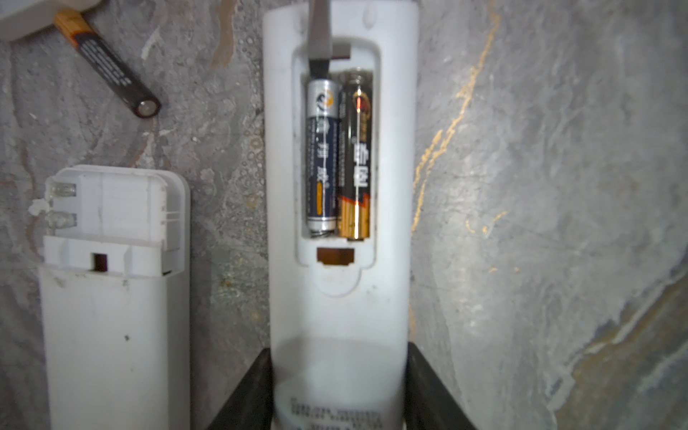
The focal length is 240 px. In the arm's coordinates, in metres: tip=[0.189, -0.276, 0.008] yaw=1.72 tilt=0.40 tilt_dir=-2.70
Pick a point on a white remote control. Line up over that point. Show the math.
White remote control: pixel (339, 298)
Where the gripper would land: (334, 361)
Gap right in the picture: about 0.003 m
Gap up in the picture: about 0.029 m
Picture right, in the arm's axes = (cos(yaw), sin(yaw)) = (cos(1.72), sin(1.72)) = (-0.149, 0.989)
Picture up, in the arm's axes = (-sin(yaw), cos(yaw)) = (-0.989, -0.149)
Move = gap right * picture right + gap up * picture up = 0.003 * (-0.149, 0.989) + 0.029 * (-0.989, -0.149) = (-0.029, -0.001) m
Goal = tip + move = (0.189, -0.276) + (-0.029, -0.001) = (0.160, -0.277) m
Length of the move = sqrt((-0.029)^2 + (-0.001)^2) = 0.029 m
Lined up before moving (within 0.02 m)? 0.029 >= 0.02, so no
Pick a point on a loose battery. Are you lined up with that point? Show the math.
Loose battery: pixel (111, 67)
Where the gripper would land: (334, 361)
Gap right in the picture: about -0.081 m
Gap up in the picture: about 0.104 m
Picture right, in the arm's axes = (cos(yaw), sin(yaw)) = (cos(1.72), sin(1.72)) = (-0.149, 0.989)
Picture up, in the arm's axes = (-sin(yaw), cos(yaw)) = (-0.989, -0.149)
Move = gap right * picture right + gap up * picture up = -0.081 * (-0.149, 0.989) + 0.104 * (-0.989, -0.149) = (-0.091, -0.096) m
Goal = tip + move = (0.189, -0.276) + (-0.091, -0.096) = (0.098, -0.372) m
Length of the move = sqrt((-0.091)^2 + (-0.096)^2) = 0.132 m
Lined up (within 0.02 m)? 0.132 >= 0.02, so no
